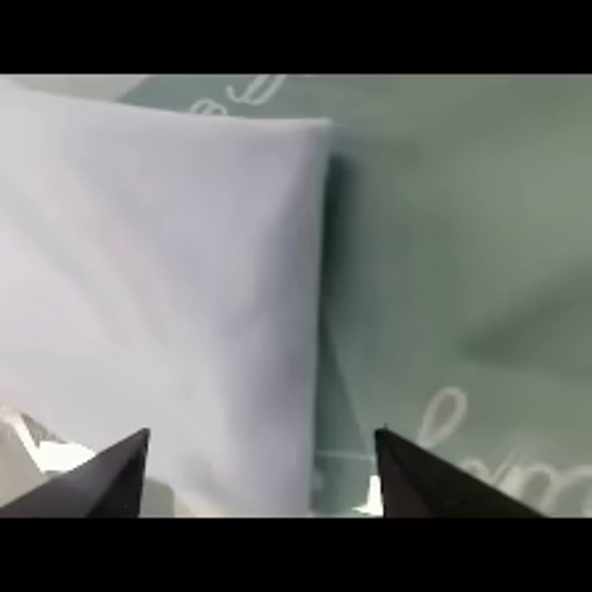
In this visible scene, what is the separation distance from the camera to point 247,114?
175 mm

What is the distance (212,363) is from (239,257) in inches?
1.68

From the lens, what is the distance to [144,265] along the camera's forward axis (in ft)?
0.729

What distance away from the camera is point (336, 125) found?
0.156 m

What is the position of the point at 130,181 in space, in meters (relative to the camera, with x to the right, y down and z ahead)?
(-0.044, -0.052, 0.211)

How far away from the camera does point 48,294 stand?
268 mm

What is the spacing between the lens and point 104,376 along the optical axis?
0.265 m

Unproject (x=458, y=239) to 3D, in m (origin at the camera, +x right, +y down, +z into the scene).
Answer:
(0.048, -0.021, 0.143)

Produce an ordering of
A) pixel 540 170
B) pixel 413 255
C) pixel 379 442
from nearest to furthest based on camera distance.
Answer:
1. pixel 540 170
2. pixel 413 255
3. pixel 379 442

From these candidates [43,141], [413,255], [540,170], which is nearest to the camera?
[540,170]

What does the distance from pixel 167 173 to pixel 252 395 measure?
3.10 inches

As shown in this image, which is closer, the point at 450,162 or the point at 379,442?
the point at 450,162

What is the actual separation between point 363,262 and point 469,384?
42 millimetres

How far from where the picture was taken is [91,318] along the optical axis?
257mm

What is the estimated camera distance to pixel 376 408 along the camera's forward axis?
178mm

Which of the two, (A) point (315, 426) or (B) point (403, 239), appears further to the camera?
(A) point (315, 426)

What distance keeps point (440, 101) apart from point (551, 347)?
0.199 feet

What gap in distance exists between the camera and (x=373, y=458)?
18.5 cm

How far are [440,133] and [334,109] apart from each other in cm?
3.0

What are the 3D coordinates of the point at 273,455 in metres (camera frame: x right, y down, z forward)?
(0.006, 0.044, 0.211)

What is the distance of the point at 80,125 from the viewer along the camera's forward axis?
0.718ft

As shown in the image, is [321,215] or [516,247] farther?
[321,215]

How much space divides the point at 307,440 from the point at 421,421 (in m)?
0.045
